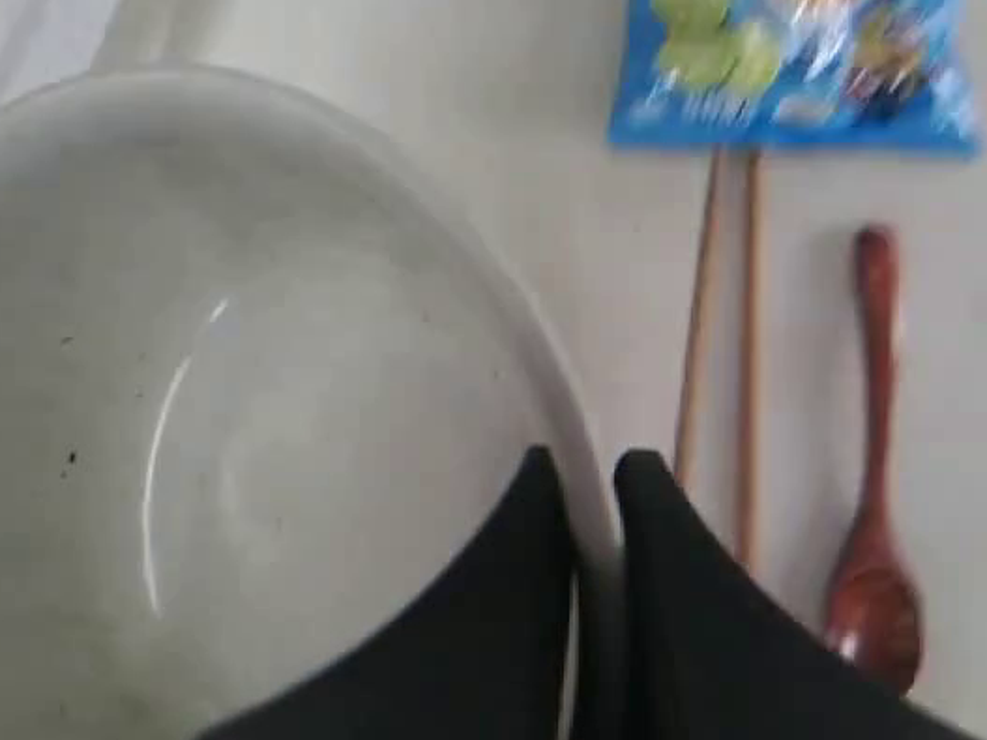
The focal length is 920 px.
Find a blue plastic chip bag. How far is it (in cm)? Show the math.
Pixel: (795, 4)
Endpoints: (628, 14), (957, 14)
Size in the image = 957 - 628 = 329 px
True size ≈ 10.9 cm
Distance = focal length * true size / size in the image = 920 * 10.9 / 329 = 30.5 cm
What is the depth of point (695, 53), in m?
0.29
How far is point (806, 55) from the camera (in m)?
0.30
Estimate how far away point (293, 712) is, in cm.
5.9
